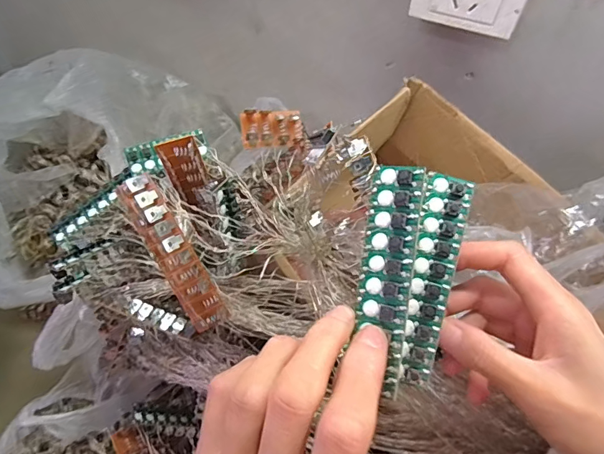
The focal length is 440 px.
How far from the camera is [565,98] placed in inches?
16.55

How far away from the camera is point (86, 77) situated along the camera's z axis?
542 mm

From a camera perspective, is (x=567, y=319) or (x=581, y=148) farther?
(x=581, y=148)

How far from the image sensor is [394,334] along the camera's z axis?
0.583 feet

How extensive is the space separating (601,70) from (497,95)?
89 mm

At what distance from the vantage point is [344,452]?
5.51 inches

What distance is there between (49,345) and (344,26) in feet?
1.443

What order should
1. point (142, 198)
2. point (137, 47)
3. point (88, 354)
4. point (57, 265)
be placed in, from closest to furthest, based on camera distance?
point (142, 198) → point (57, 265) → point (88, 354) → point (137, 47)

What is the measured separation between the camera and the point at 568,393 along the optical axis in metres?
0.189

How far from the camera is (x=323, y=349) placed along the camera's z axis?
16.2 centimetres

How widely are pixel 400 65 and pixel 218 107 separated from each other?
0.273m

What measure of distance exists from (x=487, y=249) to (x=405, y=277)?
7.4cm

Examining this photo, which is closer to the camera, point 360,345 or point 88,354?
point 360,345

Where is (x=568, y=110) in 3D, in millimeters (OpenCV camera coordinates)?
(259, -113, 427)

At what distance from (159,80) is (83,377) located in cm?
38.8

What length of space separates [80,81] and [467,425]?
0.552 m

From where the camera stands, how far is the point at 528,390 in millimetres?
195

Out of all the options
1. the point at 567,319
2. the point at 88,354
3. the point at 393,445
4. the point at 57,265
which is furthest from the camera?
the point at 88,354

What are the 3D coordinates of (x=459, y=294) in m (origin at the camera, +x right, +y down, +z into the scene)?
(0.088, 0.038, 0.245)

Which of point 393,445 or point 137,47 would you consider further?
point 137,47

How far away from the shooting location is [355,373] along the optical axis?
0.505 ft

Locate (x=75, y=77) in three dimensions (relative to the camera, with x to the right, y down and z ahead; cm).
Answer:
(-28.4, -18.6, 55.1)

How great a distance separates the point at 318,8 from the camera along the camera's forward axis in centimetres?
45.5
